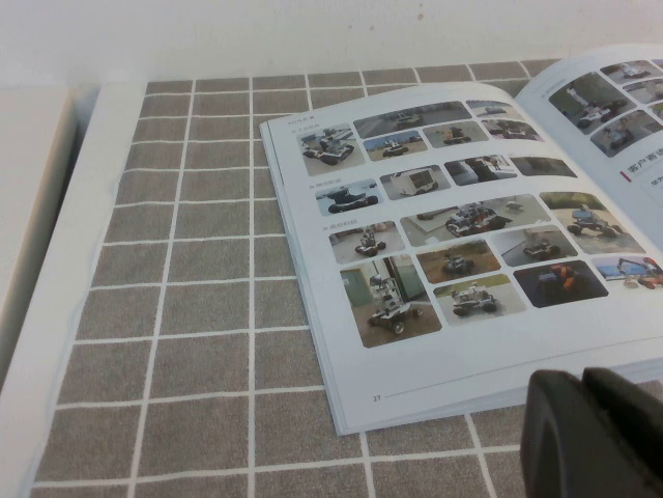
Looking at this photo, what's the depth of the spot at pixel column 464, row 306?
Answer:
I'd say 32.4 centimeters.
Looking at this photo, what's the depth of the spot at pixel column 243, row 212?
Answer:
I'd say 40.4 centimeters.
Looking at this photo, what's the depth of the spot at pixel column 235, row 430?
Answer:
I'd say 28.1 centimeters.
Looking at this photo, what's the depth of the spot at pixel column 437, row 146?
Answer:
I'd say 43.6 centimeters.
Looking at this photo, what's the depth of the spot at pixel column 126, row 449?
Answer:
I'd say 27.5 centimeters.
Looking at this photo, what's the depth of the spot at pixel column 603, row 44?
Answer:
I'd say 59.0 centimeters.
